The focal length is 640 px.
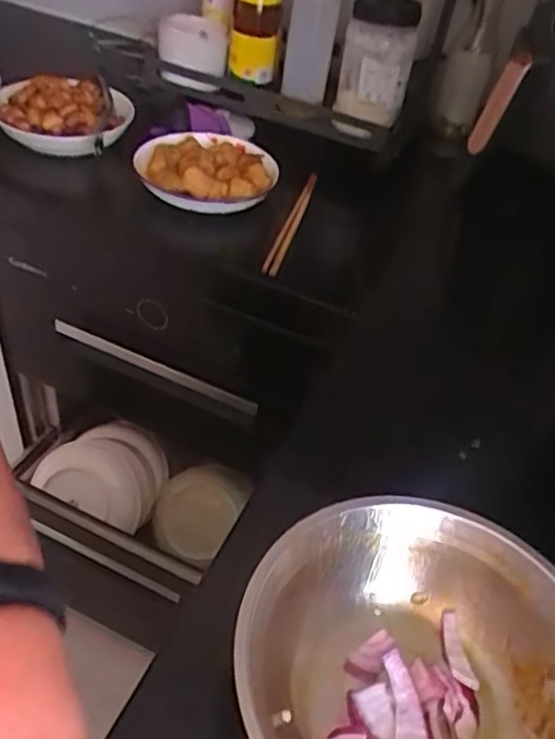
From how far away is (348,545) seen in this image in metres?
0.402

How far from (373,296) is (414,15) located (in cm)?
45.6

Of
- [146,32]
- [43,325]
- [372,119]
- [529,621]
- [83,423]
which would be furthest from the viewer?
[83,423]

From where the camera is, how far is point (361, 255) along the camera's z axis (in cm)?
113.1

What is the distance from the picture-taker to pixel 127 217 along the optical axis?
0.886 meters

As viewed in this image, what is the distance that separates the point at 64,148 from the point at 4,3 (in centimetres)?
63.0

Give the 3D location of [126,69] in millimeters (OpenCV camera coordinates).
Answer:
(-271, -536, 1169)

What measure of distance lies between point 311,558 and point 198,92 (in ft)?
2.745

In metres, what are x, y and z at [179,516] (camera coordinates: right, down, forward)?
(-0.192, 0.288, 1.229)

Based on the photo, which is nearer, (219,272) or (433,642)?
(433,642)

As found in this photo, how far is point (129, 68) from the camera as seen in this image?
1.161 meters

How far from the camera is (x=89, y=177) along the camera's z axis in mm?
898

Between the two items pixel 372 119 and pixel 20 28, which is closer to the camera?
pixel 372 119

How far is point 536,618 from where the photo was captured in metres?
0.382

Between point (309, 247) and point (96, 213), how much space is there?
40.9 cm

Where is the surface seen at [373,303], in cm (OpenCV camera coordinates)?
(17.7, -12.2, 120.7)

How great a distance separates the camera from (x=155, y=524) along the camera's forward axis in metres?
1.243

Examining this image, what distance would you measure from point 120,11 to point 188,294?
64.1cm

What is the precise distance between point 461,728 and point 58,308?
0.835 m

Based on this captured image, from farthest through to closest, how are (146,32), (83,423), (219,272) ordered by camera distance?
1. (83,423)
2. (146,32)
3. (219,272)

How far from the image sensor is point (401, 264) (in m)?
1.108

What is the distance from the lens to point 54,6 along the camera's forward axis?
1.249 metres

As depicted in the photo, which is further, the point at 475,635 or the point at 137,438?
the point at 137,438
